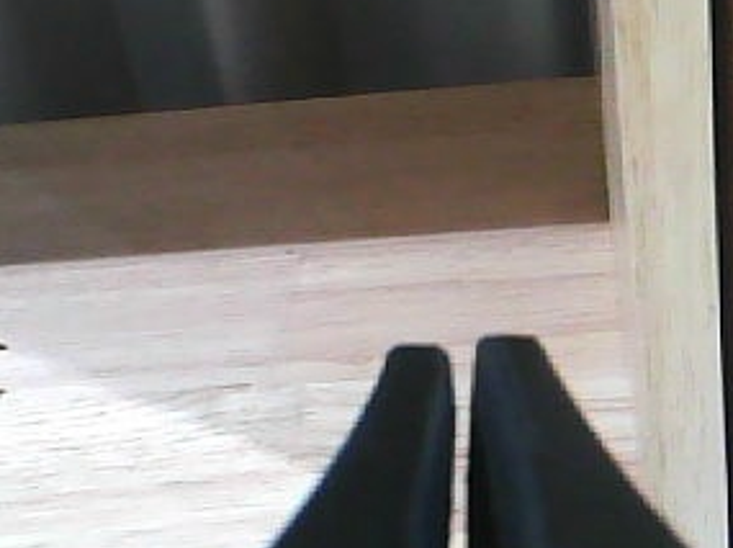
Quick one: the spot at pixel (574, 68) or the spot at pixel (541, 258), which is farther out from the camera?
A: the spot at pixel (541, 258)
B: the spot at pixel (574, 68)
B
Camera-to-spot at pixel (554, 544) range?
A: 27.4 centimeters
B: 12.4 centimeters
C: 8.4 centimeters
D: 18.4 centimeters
C
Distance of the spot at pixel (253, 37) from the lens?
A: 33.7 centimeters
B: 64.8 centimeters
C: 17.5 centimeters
B
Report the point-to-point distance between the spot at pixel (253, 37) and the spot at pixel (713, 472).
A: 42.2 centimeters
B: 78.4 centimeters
A
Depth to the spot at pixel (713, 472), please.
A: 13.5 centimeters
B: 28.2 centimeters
B
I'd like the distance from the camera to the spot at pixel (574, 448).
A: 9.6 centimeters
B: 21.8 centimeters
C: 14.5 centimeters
A
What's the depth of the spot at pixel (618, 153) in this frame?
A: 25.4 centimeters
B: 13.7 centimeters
A
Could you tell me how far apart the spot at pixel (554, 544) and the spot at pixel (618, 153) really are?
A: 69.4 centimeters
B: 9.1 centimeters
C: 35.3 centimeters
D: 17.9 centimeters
D
